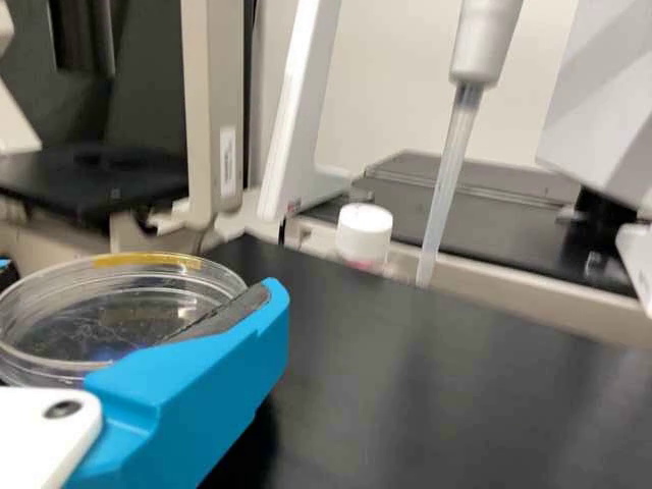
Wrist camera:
Q: quick q: the spot at pixel (643,300) under 40 centimeters from the cam?
A. No
B. Yes
A: B.
Q: Need depth of the spot at pixel (488,68) from the camera.
A. 18 centimeters
B. 6 centimeters
C. 10 centimeters
D. 30 centimeters
A: D.
Q: What's the range from the camera to the spot at pixel (222,257)?
A. 33 centimeters
B. 21 centimeters
C. 53 centimeters
D. 84 centimeters
A: A.
